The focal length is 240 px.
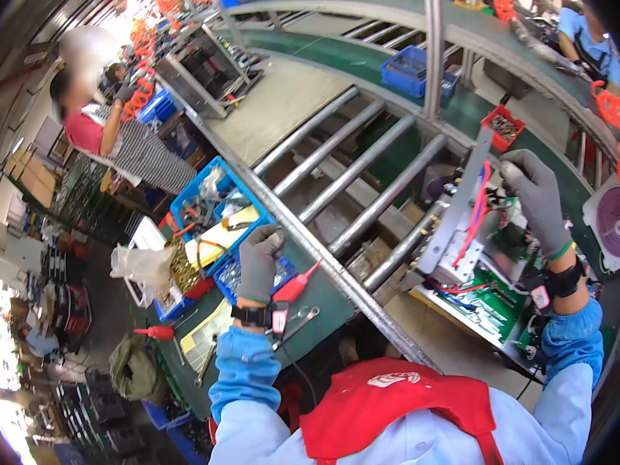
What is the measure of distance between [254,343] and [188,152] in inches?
66.44

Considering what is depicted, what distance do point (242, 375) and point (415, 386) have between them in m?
0.249

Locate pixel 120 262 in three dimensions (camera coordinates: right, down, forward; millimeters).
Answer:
(-529, 89, 508)

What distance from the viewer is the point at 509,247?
312mm

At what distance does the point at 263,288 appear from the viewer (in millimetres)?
396

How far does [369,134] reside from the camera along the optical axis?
1596mm

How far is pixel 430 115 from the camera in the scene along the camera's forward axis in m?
0.713

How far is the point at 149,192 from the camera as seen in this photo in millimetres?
1602

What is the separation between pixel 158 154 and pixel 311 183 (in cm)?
87.0

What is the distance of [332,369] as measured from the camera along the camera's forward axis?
1.220 m

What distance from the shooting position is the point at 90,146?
66.0cm

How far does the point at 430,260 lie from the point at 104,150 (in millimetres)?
1191

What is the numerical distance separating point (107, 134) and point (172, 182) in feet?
1.580

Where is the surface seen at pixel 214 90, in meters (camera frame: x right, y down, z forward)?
(-0.462, -0.691, 0.945)

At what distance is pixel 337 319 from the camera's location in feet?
1.968

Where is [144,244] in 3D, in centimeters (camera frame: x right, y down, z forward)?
(-71.8, 5.8, 85.7)

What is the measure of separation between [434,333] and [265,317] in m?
0.445

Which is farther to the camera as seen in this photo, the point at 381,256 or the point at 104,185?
the point at 104,185

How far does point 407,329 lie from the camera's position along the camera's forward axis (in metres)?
0.561
